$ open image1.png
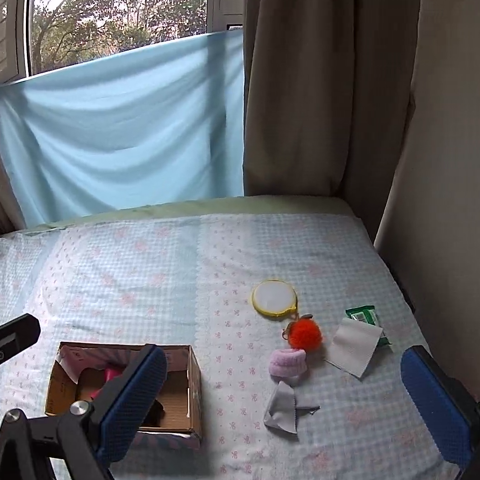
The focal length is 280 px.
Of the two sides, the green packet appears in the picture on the right.
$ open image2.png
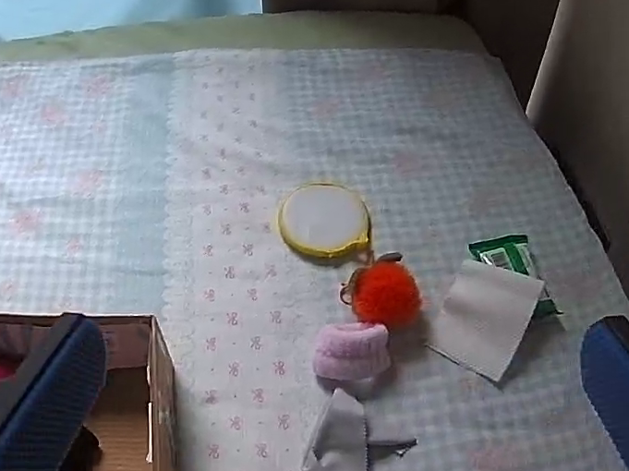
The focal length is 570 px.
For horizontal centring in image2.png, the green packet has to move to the left.
